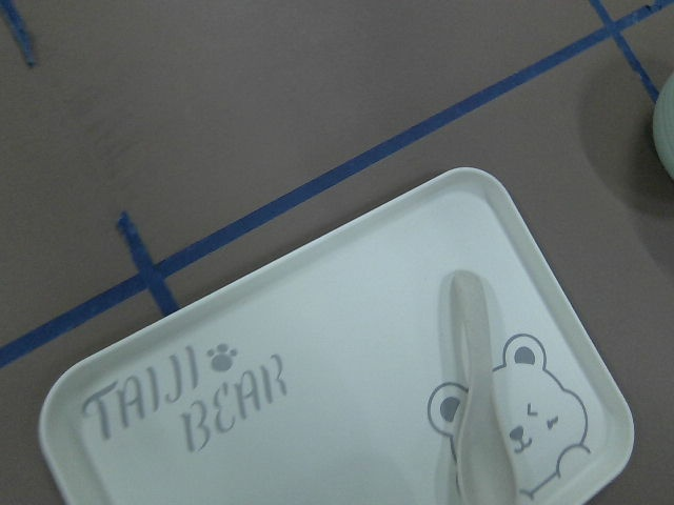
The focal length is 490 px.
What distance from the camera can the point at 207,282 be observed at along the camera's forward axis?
0.963ft

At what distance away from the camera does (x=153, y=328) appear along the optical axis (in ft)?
0.904

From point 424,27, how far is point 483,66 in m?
0.052

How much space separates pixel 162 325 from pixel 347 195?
0.458 feet

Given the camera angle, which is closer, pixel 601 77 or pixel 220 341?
pixel 220 341

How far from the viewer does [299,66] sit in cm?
33.3

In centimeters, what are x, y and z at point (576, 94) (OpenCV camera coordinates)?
(18.5, -12.5, 37.9)

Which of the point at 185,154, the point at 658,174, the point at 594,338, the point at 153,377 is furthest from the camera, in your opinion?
the point at 658,174

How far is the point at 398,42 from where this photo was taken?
0.353 m

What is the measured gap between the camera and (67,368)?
26.9cm

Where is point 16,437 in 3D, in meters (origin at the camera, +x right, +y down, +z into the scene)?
(-0.170, 0.096, 0.257)

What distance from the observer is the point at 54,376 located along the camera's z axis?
0.875ft

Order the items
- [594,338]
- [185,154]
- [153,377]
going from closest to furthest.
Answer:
[153,377] < [185,154] < [594,338]

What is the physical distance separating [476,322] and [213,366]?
169 mm

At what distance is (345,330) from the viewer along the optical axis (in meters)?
0.303

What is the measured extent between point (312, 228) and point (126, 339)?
4.97 inches

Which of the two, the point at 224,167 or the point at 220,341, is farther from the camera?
the point at 224,167

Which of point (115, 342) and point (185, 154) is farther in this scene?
point (185, 154)

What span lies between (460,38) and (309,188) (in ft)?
0.555

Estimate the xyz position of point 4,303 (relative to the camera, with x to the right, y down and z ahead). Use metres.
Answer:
(-0.183, 0.026, 0.268)

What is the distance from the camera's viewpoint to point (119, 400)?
0.267 meters

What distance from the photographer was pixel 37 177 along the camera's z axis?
0.283m

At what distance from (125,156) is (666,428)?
0.403 meters
